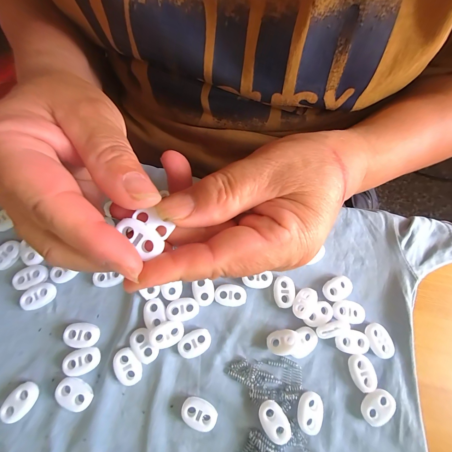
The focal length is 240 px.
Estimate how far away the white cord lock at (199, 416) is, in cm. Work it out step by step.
Edge pixels: (181, 414), (217, 414)
Physical span ~ 2.3 cm
Span in the image = 217 - 181 = 36 px
Distance from the camera = focal length * physical span / span in the image = 240 * 2.3 / 36 = 15.3 cm
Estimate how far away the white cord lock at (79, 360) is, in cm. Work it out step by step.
Edge pixels: (62, 368), (100, 355)
Physical span ~ 2.6 cm
Span in the image = sqrt((100 - 62)**2 + (368 - 355)**2) = 40 px
Distance from the camera = focal length * physical span / span in the image = 240 * 2.6 / 40 = 15.6 cm
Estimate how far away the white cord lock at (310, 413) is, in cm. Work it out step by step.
Edge pixels: (310, 391), (310, 435)
Physical span ~ 2.8 cm
Span in the image = 435 - 391 = 44 px
Distance from the camera = focal length * physical span / span in the image = 240 * 2.8 / 44 = 15.3 cm
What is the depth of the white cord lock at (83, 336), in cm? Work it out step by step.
Edge pixels: (62, 335), (99, 335)
Physical span ~ 2.5 cm
Span in the image = 99 - 62 = 37 px
Distance from the camera = focal length * physical span / span in the image = 240 * 2.5 / 37 = 16.2 cm
